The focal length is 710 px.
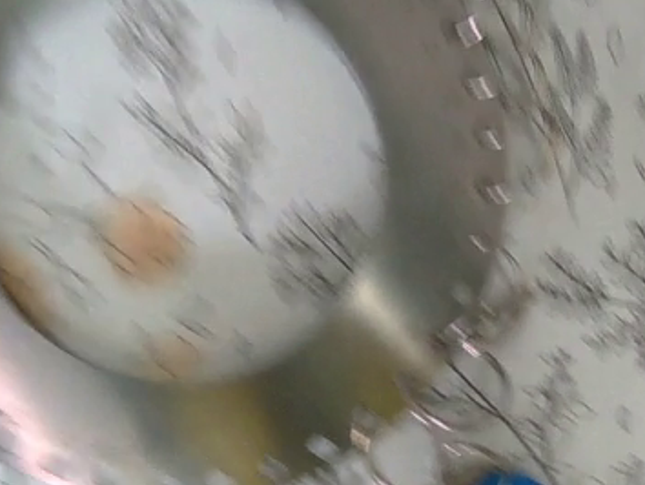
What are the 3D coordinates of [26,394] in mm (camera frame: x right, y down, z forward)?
(-64, 33, 155)

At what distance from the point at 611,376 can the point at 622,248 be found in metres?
0.030

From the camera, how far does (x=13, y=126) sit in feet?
0.507

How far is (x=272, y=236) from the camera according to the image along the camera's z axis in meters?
0.158

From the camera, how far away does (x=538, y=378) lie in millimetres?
162

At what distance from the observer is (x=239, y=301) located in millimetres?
157

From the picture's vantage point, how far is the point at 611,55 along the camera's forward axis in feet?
0.533

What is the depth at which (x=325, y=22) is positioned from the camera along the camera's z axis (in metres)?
0.158

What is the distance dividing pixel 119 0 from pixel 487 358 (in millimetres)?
112

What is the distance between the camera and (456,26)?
16.0 centimetres

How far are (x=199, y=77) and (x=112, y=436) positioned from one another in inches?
3.17

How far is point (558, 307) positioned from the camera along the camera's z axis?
0.531 ft

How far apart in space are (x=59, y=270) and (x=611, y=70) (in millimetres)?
131

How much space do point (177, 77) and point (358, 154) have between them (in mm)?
42

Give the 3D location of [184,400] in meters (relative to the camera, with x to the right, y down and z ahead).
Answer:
(-0.030, 0.035, 0.157)

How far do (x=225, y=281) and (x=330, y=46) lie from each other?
0.185 ft

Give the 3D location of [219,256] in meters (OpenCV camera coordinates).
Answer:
(-0.022, 0.003, 0.157)

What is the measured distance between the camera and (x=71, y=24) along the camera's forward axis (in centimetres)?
15.5
